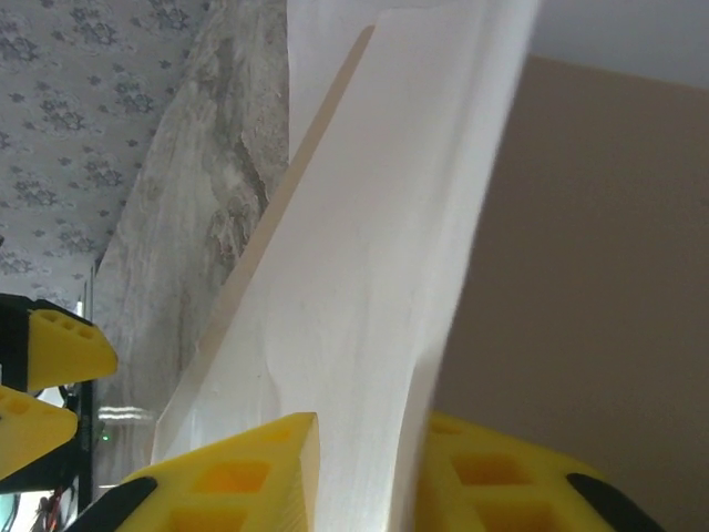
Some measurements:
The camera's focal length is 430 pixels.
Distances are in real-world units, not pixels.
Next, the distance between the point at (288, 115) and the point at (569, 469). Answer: 24.8 cm
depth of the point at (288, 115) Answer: 26.6 cm
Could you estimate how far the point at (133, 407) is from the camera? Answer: 35.3 cm
